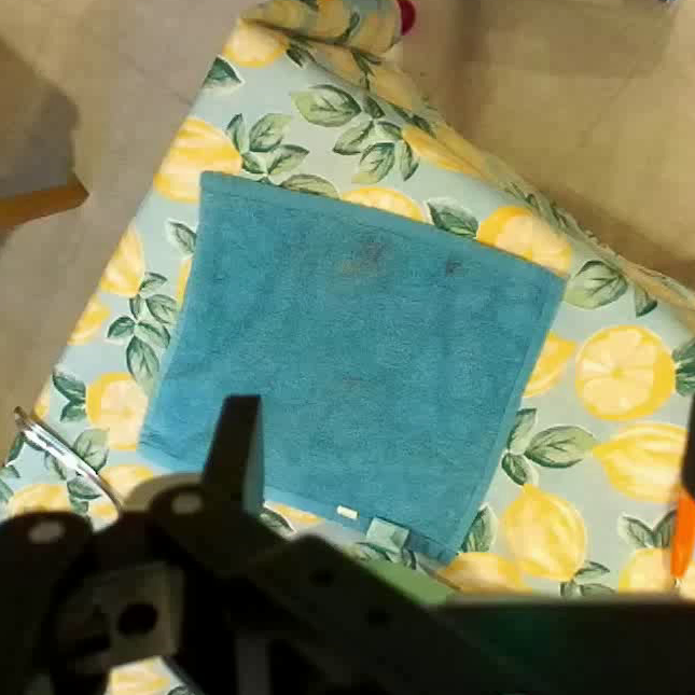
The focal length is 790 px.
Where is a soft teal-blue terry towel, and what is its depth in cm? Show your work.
Location: (365, 318)
Edges: (183, 307), (513, 418)
Size in pixels = sqrt((513 - 183)^2 + (418 - 307)^2) = 348 px
Real size ≈ 29.9 cm
Distance from the camera = focal length * real size / size in pixels = 790 * 29.9 / 348 = 67.9 cm
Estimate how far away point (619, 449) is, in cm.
63.8
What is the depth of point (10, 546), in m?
0.104
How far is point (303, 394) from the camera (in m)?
0.694
